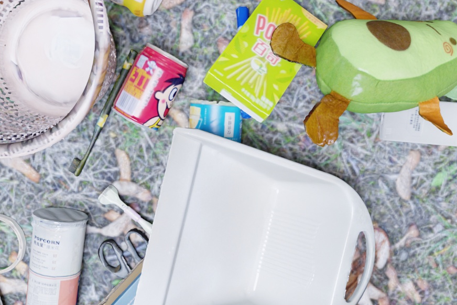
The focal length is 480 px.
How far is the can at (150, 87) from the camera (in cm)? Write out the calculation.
Edges: (169, 53), (134, 123)
Actual size across the line of sight ~ 9.7 cm
Size in the image = sqrt((169 - 134)**2 + (123 - 53)**2) = 78 px
Distance from the camera = focal length * actual size / size in the image = 480 * 9.7 / 78 = 59.7 cm
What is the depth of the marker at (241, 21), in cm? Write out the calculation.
Edges: (242, 6), (244, 118)
Actual size across the line of sight ~ 13.7 cm
Size in the image = sqrt((244 - 242)**2 + (118 - 6)**2) = 112 px
Distance from the camera = focal length * actual size / size in the image = 480 * 13.7 / 112 = 58.7 cm
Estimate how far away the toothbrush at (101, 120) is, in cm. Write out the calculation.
Edges: (135, 50), (72, 173)
Actual size across the line of sight ~ 18.4 cm
Size in the image = sqrt((135 - 72)**2 + (173 - 50)**2) = 138 px
Distance from the camera = focal length * actual size / size in the image = 480 * 18.4 / 138 = 64.0 cm
